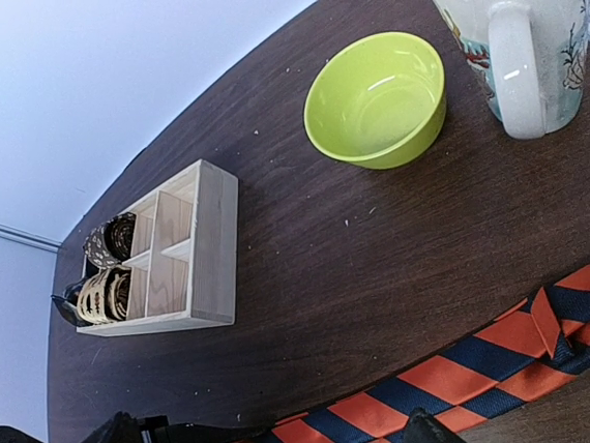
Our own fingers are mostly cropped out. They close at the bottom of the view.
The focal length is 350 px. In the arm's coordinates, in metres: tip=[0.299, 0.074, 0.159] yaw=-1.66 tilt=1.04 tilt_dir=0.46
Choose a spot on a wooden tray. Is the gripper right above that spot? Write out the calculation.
Wooden tray: pixel (198, 237)
Spot straight below the gripper: (421, 400)
Error right in the picture ≈ -0.169 m
Error up in the picture ≈ 0.149 m
Picture right, in the arm's axes = (cos(yaw), sin(yaw)) = (cos(-1.66), sin(-1.66)) = (-0.089, -0.996)
Picture up, in the arm's axes = (-sin(yaw), cos(yaw)) = (0.996, -0.089)
Move = error right × picture right + error up × picture up = -0.169 × (-0.089, -0.996) + 0.149 × (0.996, -0.089) = (0.163, 0.155) m
Target = tip + move = (0.299, 0.074) + (0.163, 0.155) = (0.462, 0.229) m
Length of the move = √(0.163² + 0.155²) = 0.225 m
Lined up (within 0.02 m)? 0.225 ≥ 0.02, so no
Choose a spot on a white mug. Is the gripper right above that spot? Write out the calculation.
White mug: pixel (524, 47)
Spot straight below the gripper: (421, 400)
Error right in the picture ≈ 0.105 m
Error up in the picture ≈ 0.113 m
Picture right, in the arm's axes = (cos(yaw), sin(yaw)) = (cos(-1.66), sin(-1.66)) = (-0.089, -0.996)
Picture up, in the arm's axes = (-sin(yaw), cos(yaw)) = (0.996, -0.089)
Move = error right × picture right + error up × picture up = 0.105 × (-0.089, -0.996) + 0.113 × (0.996, -0.089) = (0.103, -0.115) m
Target = tip + move = (0.299, 0.074) + (0.103, -0.115) = (0.402, -0.041) m
Length of the move = √(0.103² + (-0.115)²) = 0.154 m
Lined up (within 0.02 m)? 0.154 ≥ 0.02, so no
